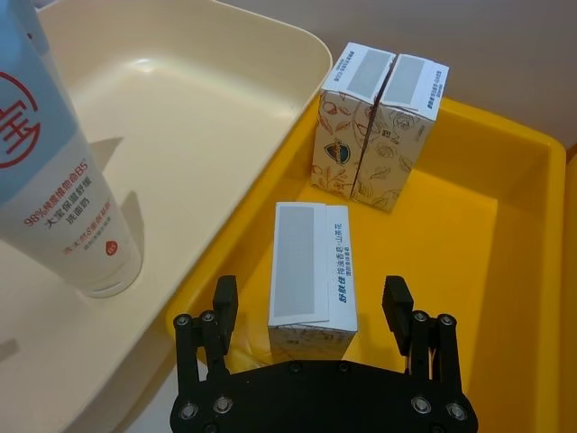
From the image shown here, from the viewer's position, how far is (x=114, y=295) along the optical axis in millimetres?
242

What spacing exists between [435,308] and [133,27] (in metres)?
0.387

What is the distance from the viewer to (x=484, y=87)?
0.275 metres

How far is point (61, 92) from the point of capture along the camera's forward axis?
0.164 m

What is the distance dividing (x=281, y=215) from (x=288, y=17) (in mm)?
227

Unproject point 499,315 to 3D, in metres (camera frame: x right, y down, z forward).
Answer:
(0.131, 0.062, 0.220)

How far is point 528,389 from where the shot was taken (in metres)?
0.163

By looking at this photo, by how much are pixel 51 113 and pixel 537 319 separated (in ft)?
0.835

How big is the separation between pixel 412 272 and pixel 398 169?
7.9 cm

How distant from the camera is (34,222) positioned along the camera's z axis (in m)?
0.162

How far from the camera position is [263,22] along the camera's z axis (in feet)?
1.033

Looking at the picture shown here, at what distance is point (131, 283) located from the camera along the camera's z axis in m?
0.246

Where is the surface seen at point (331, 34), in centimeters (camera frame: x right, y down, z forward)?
(3.5, -15.6, 30.3)

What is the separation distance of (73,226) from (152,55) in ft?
0.894

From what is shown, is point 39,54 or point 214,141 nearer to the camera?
point 39,54

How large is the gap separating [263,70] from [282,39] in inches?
1.70

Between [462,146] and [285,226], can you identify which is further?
[462,146]

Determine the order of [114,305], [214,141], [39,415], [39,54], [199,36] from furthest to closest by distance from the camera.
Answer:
[199,36], [214,141], [114,305], [39,415], [39,54]

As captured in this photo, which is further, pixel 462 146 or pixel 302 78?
pixel 302 78

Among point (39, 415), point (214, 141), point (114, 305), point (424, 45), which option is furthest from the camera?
point (214, 141)

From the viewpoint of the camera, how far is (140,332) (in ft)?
0.501

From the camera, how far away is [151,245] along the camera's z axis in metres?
0.265

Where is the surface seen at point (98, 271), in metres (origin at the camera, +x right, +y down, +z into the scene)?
(-0.115, 0.033, 0.212)
